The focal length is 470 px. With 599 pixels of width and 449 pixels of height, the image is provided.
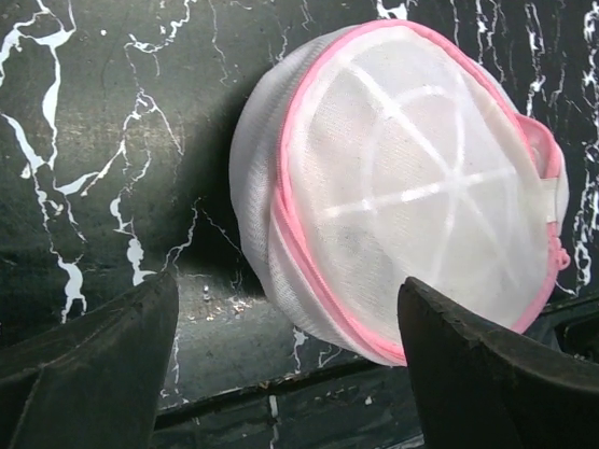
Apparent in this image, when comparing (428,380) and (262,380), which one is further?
(262,380)

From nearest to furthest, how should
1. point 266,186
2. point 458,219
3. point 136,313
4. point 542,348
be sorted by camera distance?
point 542,348, point 136,313, point 266,186, point 458,219

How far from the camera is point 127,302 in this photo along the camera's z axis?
0.383 feet

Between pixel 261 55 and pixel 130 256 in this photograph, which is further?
pixel 261 55

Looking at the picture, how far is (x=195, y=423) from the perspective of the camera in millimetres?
272

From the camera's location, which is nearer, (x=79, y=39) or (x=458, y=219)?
(x=458, y=219)

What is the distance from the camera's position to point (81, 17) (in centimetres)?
23.9

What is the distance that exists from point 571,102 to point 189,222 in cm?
38.4

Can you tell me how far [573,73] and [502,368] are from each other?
462 mm

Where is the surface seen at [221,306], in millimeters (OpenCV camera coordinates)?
(-47, 49, 277)

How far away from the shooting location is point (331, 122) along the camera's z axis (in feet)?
0.64

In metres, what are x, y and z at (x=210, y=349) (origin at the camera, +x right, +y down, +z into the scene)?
(-0.053, 0.074, 0.273)

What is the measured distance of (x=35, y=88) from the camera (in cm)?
22.9

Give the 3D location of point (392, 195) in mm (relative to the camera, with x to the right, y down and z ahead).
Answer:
(40, -12, 199)

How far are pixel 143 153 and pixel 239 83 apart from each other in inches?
2.86

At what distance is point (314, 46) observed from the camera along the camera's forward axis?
22.0 cm

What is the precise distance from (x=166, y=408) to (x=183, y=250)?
0.09 meters

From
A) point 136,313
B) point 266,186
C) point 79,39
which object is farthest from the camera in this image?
point 79,39

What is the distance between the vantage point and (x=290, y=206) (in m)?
0.18

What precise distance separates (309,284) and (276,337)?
0.400 feet

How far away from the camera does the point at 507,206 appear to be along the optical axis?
0.23 meters

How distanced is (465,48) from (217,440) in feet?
1.12

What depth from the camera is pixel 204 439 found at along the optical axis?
0.27m
